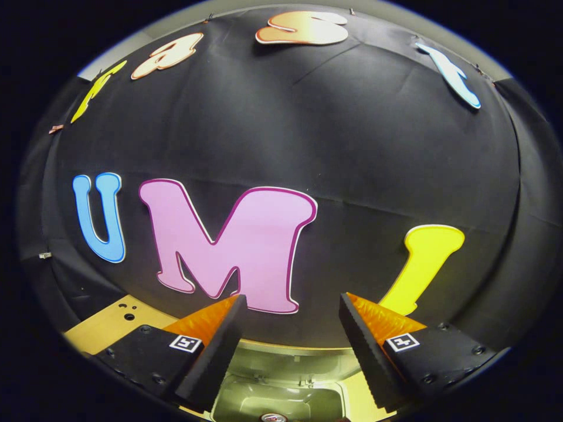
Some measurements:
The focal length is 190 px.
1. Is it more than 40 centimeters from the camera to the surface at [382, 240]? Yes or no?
no
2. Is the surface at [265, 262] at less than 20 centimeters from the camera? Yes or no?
no
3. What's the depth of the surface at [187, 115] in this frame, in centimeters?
around 26.7 centimeters
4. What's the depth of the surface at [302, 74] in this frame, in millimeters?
around 233 millimeters
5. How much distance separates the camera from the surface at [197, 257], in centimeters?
around 33.3 centimeters
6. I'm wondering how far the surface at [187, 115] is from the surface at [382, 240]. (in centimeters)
around 42.2 centimeters
